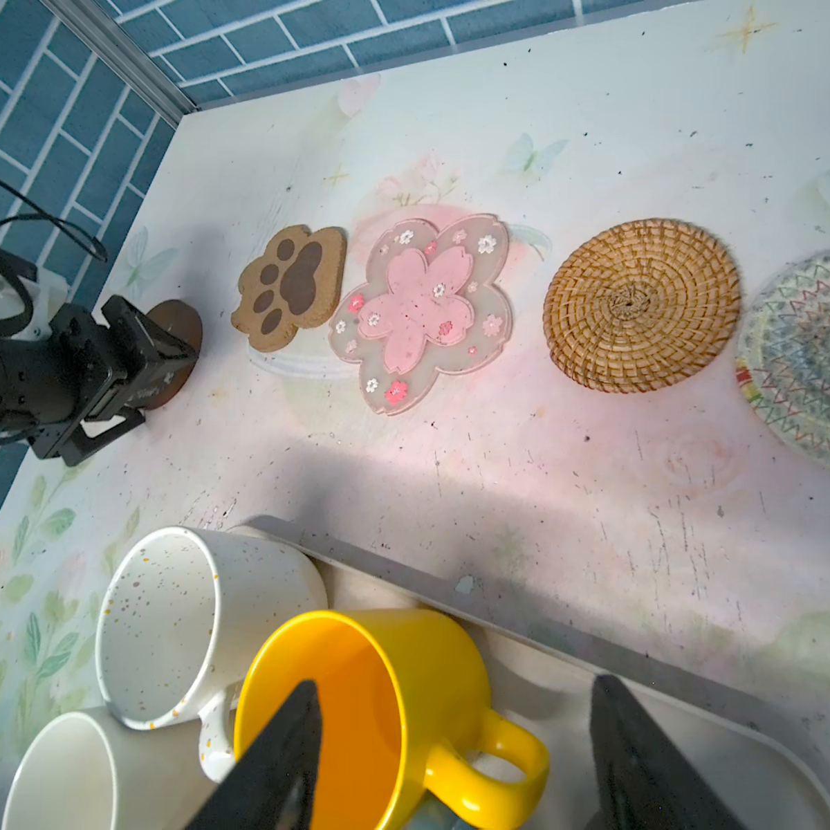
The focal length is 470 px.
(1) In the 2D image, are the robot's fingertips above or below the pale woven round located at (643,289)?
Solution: below
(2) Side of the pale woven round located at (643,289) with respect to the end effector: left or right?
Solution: right
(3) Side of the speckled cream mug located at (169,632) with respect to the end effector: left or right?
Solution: left
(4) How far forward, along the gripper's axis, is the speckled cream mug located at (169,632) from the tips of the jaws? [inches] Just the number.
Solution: 5.2
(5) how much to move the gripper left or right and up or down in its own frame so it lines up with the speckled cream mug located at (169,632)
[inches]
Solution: 6.5 left / 5.3 down
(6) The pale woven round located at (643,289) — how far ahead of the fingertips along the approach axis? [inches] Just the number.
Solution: 8.8
